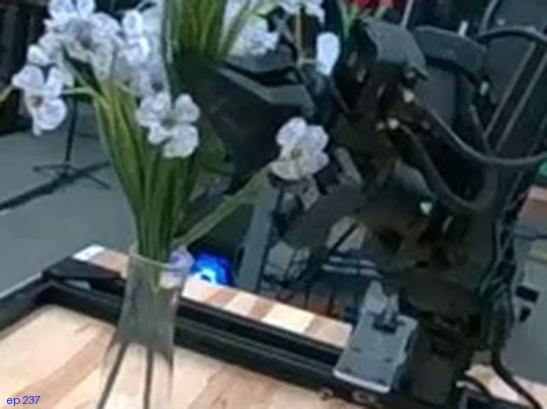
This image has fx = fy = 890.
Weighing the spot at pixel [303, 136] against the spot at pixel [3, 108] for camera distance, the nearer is the spot at pixel [303, 136].
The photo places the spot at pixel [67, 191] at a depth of 4236 millimetres.
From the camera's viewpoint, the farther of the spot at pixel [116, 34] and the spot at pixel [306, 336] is the spot at pixel [306, 336].
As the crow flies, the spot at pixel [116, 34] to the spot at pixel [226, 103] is 73 millimetres.
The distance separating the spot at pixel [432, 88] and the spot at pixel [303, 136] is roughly 117 millimetres.
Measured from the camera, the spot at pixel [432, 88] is 594 millimetres away.
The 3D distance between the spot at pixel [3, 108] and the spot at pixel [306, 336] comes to 4573 millimetres.
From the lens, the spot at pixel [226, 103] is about 527 millimetres away.
